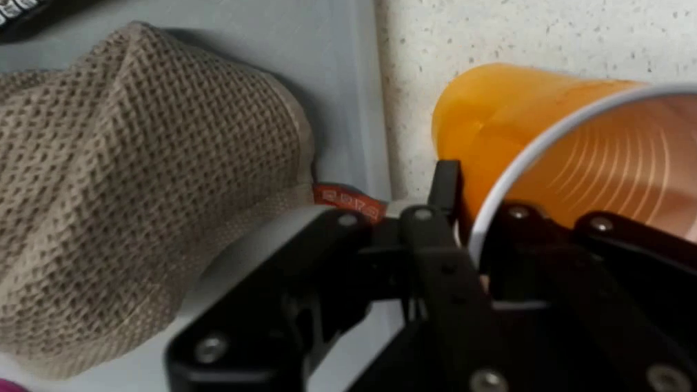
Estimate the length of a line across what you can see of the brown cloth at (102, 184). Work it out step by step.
Actual span: about 12.2 cm
Opposite edges: (8, 74), (190, 287)
Apparent span = sqrt((190 - 8)^2 + (287 - 74)^2) = 280 px
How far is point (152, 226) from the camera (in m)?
0.187
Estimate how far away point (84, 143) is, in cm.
17.8
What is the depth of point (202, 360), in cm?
8.3
